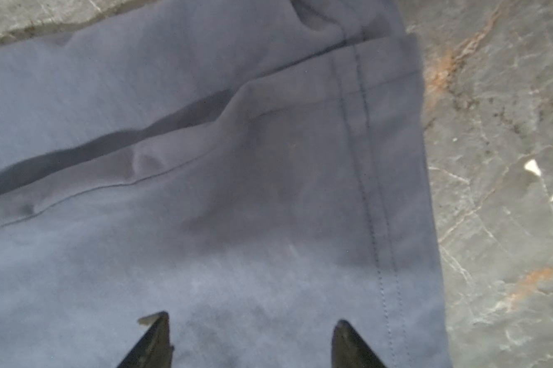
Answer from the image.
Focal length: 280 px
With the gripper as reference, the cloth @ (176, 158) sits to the left.
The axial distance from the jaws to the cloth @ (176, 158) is 44 mm.
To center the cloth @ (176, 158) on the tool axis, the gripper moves 30 mm to the left and 41 mm up.
